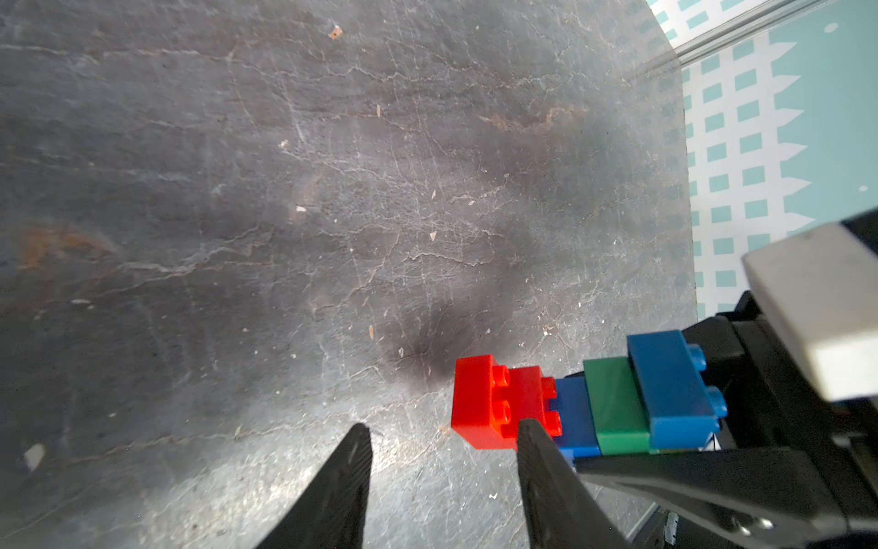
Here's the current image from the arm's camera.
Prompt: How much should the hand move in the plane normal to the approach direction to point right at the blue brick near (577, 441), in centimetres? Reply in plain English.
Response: Move 6.2 cm right and 4.1 cm down.

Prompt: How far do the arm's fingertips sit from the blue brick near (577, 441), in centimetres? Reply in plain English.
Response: About 8.0 cm from the blue brick near (577, 441).

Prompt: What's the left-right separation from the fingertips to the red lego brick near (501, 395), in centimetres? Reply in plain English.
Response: Best guess: 2.9 cm right.

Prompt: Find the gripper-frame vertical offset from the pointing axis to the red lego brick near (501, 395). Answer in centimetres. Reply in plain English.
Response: It's 2.9 cm down in the gripper's frame.

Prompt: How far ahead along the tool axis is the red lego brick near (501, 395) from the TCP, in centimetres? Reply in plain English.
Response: Approximately 4.2 cm.

